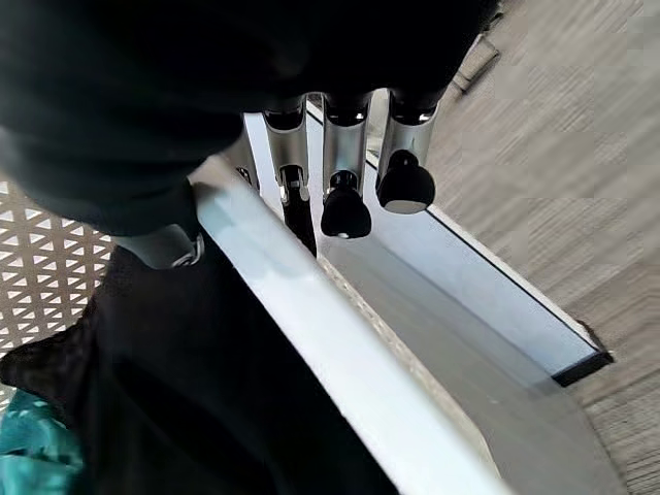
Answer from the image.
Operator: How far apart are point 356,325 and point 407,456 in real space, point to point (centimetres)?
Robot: 3.5 centimetres
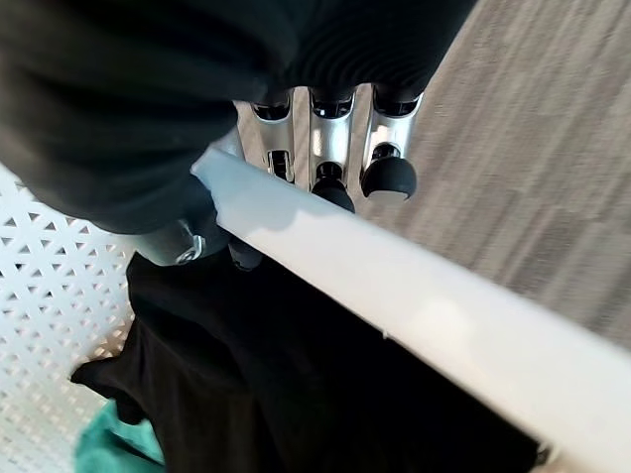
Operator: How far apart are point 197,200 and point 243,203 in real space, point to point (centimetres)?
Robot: 1.5 centimetres
